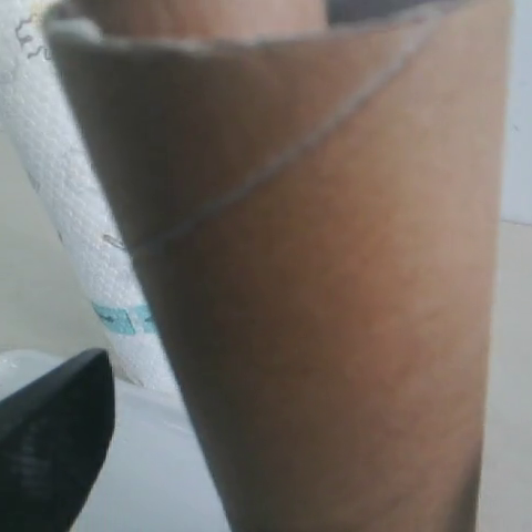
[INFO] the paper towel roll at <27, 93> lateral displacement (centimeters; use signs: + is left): +13.8
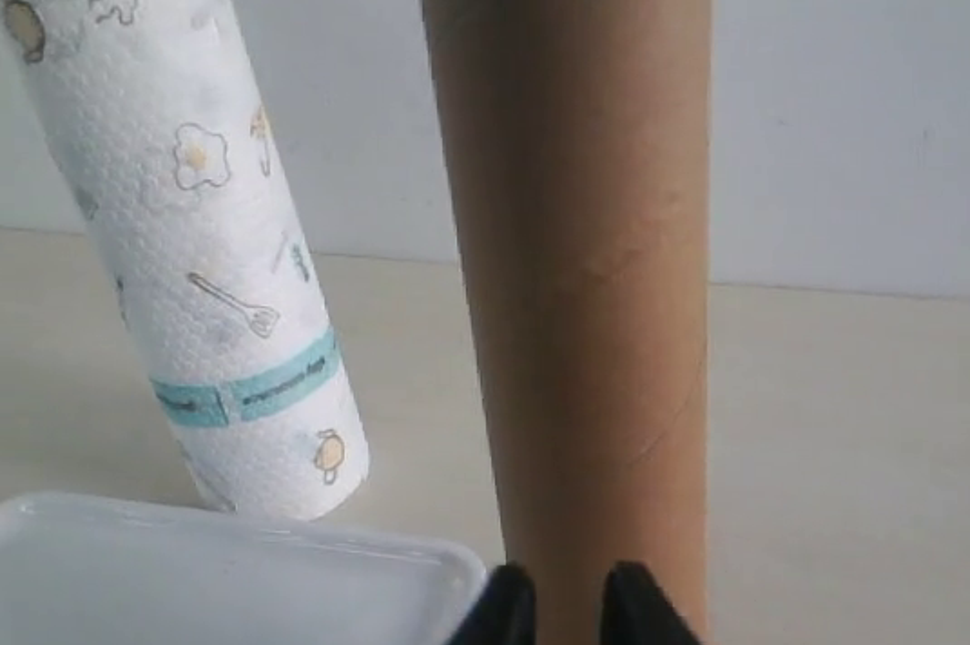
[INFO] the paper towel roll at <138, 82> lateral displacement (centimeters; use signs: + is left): +15.0
